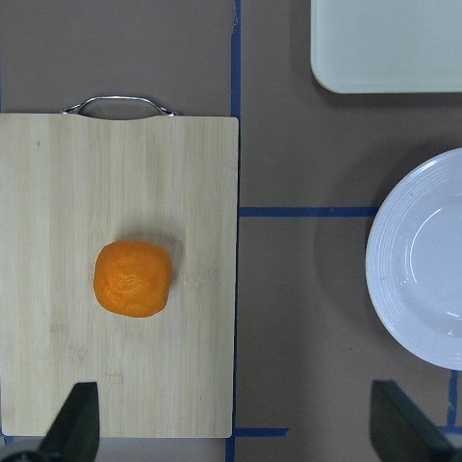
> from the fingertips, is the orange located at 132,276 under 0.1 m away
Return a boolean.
false
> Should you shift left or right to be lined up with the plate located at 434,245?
right
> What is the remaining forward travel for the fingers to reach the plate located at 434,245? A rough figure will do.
0.30 m
